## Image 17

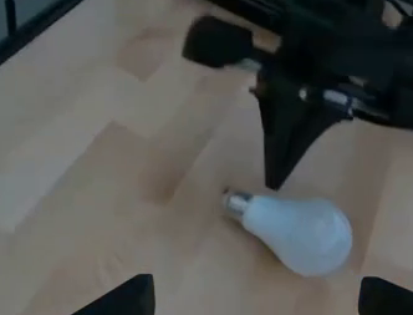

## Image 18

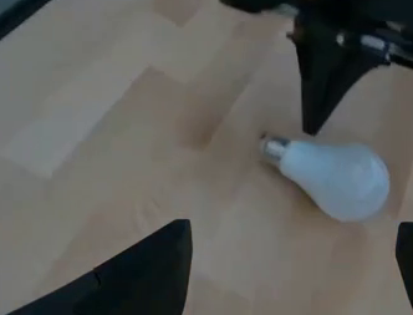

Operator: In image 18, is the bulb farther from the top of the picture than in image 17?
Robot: no
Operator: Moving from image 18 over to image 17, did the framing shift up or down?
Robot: up
